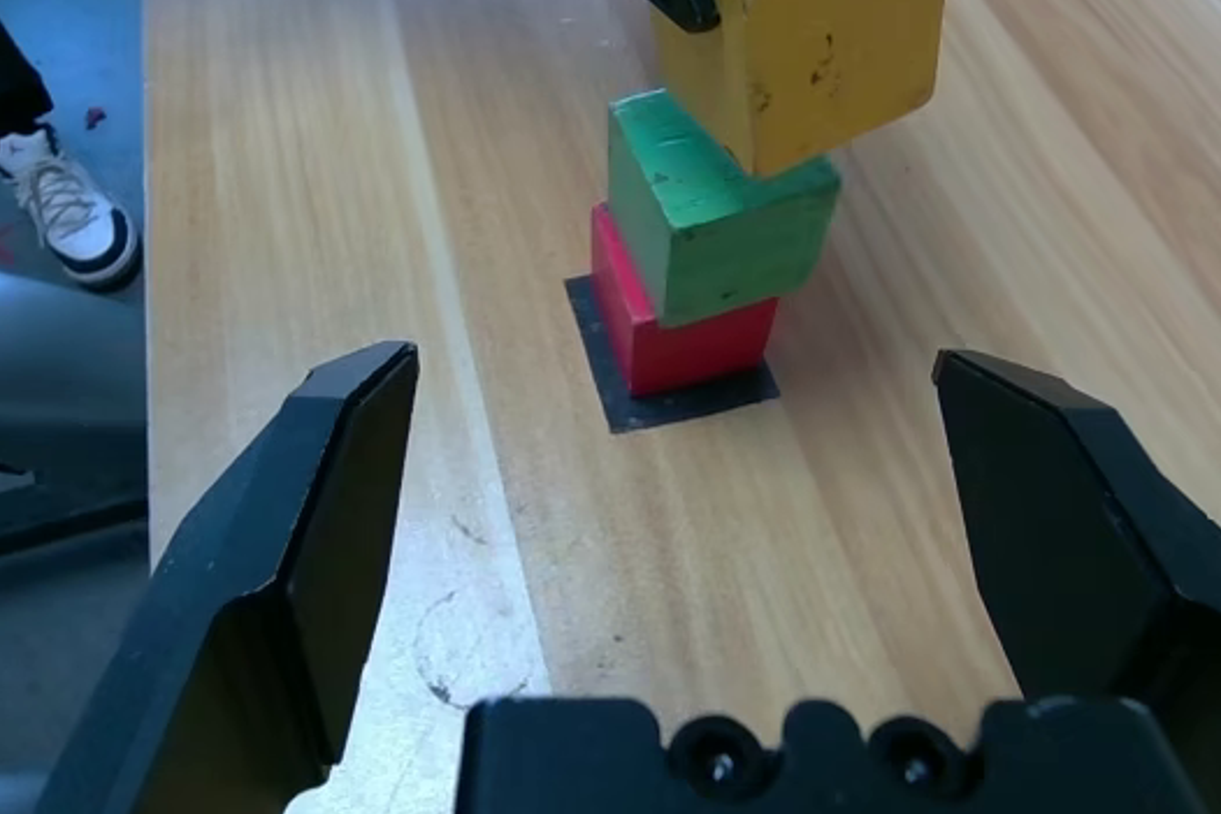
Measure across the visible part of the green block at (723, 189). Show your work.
Real size ≈ 5.4 cm
Edges: (616, 223), (829, 157)
Apparent size = sqrt((829 - 616)^2 + (223 - 157)^2) = 223 px
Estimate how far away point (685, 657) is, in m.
0.221
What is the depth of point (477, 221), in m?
0.293
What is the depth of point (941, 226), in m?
0.292
